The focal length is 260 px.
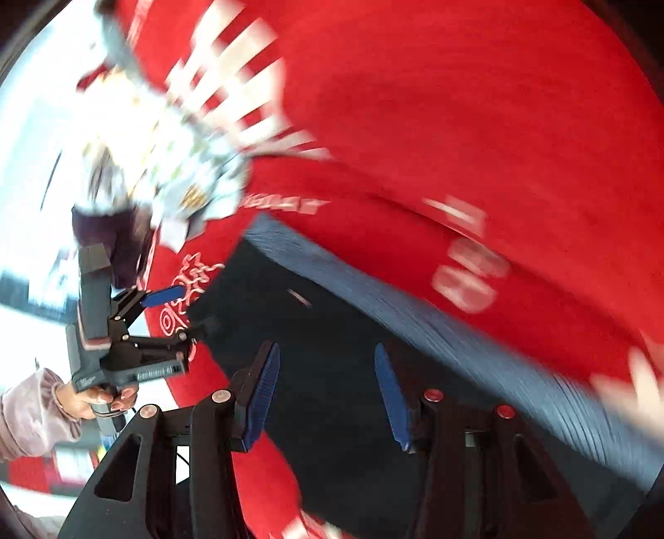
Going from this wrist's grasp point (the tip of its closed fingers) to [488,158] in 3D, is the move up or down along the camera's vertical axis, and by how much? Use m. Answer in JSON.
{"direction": "up", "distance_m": 0.103}

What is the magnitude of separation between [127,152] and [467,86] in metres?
0.569

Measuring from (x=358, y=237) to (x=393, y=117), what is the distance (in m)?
0.140

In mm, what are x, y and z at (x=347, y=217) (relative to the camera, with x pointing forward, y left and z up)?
(273, -21, 71)

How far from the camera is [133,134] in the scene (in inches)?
12.78

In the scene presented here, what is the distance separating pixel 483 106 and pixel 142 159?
0.540 meters

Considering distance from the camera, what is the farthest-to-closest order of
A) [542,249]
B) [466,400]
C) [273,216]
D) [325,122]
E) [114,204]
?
[114,204]
[273,216]
[325,122]
[466,400]
[542,249]

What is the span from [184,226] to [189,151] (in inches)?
6.02

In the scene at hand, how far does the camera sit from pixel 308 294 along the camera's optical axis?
26.0 centimetres

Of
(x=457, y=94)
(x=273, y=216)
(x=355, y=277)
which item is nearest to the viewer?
(x=457, y=94)

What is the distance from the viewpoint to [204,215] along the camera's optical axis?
1.388 ft

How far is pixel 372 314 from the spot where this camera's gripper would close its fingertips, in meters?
0.093

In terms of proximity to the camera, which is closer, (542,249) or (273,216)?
(542,249)

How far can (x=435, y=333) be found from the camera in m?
0.180

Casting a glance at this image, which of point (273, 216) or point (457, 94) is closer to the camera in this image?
point (457, 94)

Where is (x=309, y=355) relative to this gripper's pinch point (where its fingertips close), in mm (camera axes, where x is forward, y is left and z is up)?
(106, 18, -33)

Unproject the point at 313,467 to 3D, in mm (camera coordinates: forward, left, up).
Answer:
(186, 13, -167)

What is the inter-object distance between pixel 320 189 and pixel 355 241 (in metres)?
0.093

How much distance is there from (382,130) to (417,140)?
0.029 metres

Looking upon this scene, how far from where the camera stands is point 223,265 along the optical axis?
33.5cm

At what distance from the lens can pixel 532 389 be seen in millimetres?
125

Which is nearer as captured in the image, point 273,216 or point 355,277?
point 355,277

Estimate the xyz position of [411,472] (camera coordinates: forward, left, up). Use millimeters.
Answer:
(148, -64, -147)

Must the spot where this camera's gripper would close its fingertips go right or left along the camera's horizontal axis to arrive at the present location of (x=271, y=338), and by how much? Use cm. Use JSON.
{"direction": "left", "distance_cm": 6.1}

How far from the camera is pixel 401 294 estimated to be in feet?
0.682

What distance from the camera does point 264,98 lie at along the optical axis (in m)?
0.209

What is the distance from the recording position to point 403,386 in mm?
84
